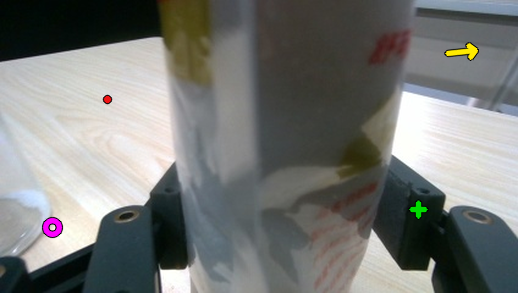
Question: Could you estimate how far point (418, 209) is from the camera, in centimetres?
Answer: ~6.8 cm

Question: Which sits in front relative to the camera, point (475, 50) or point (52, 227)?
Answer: point (52, 227)

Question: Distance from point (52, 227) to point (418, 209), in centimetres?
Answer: ~21.3 cm

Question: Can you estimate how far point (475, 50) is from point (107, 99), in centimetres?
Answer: ~146.9 cm

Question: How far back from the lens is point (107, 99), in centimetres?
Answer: ~35.5 cm

